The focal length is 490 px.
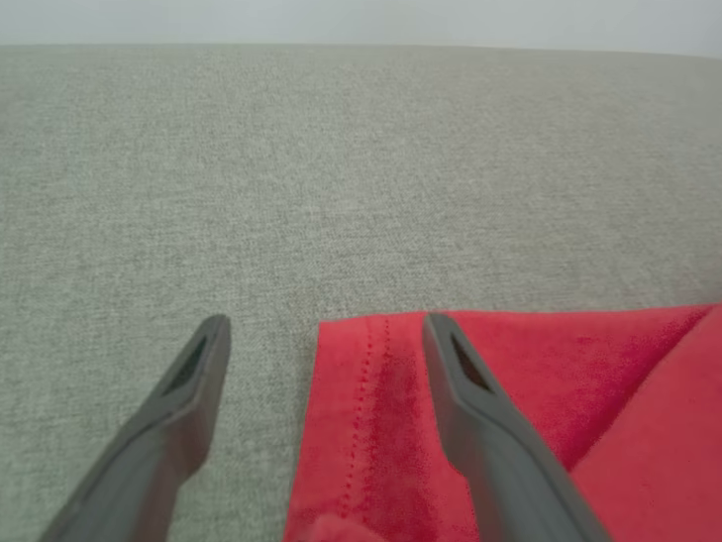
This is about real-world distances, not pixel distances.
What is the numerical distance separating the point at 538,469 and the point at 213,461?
7.1 cm

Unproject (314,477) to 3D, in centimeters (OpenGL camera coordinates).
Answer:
(-1.0, -4.3, -10.0)

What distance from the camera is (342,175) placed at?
18.4cm

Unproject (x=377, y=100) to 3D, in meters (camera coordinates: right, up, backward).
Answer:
(0.007, 0.081, -0.235)

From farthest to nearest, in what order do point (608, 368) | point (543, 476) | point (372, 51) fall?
point (372, 51) > point (608, 368) > point (543, 476)

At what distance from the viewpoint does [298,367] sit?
0.13 m

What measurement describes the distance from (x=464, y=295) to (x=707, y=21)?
23.33 inches

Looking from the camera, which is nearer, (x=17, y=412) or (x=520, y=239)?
(x=17, y=412)

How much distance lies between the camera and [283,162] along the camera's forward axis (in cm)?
18.5

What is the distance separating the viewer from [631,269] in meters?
0.17

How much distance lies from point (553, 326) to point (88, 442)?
0.12m

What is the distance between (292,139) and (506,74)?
15.3 centimetres

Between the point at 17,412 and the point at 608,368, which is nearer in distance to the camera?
the point at 17,412

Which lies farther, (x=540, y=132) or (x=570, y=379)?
(x=540, y=132)

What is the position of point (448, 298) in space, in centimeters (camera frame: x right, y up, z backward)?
(2.6, -0.8, -14.9)

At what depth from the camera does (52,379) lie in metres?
0.11

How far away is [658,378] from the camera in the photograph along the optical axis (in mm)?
121

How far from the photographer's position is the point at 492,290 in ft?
0.50

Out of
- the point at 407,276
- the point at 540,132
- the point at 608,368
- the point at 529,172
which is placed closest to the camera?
the point at 608,368

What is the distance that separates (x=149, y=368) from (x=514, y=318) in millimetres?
95

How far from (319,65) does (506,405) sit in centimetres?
22.9

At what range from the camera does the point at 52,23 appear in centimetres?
37.0

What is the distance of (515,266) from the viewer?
0.16m
